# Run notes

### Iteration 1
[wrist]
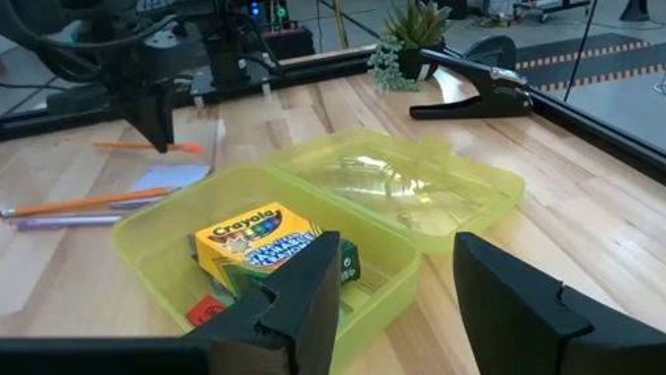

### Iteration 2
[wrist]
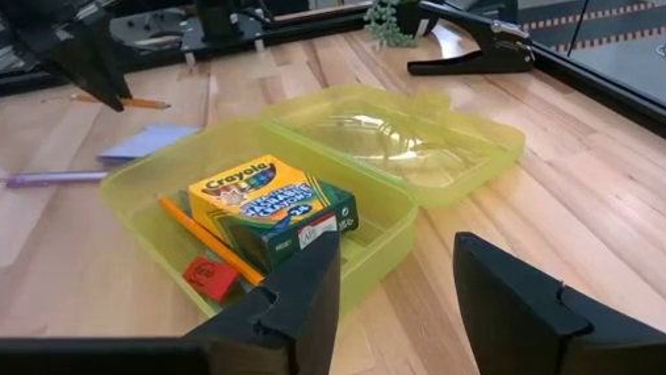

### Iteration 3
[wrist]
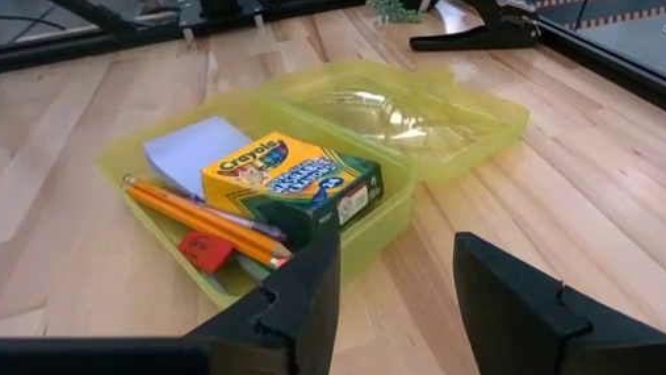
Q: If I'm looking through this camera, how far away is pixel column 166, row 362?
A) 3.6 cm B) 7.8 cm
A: A
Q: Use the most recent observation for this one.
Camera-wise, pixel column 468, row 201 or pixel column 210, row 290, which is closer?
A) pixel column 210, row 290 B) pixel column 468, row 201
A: A
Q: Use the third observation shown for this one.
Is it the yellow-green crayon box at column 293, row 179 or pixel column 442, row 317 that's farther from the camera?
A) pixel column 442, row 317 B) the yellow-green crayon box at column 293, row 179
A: B
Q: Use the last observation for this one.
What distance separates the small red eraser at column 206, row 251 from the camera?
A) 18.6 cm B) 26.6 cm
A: B
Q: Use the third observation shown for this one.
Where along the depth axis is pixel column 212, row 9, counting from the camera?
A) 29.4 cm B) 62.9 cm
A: B
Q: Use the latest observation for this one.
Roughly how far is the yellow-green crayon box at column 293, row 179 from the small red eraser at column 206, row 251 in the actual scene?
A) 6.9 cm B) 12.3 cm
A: A
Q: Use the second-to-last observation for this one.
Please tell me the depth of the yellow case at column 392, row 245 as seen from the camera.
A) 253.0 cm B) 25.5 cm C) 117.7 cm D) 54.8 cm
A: B
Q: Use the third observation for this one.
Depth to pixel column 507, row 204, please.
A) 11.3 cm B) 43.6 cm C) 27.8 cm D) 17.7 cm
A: C
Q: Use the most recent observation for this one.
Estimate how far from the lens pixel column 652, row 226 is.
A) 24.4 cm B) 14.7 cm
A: A
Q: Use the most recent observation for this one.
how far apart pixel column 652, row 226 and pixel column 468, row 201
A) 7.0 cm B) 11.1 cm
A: B
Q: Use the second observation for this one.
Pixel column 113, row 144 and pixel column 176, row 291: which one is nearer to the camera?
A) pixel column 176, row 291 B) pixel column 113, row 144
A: A
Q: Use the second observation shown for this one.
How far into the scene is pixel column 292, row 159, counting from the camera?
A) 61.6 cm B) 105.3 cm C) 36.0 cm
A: C
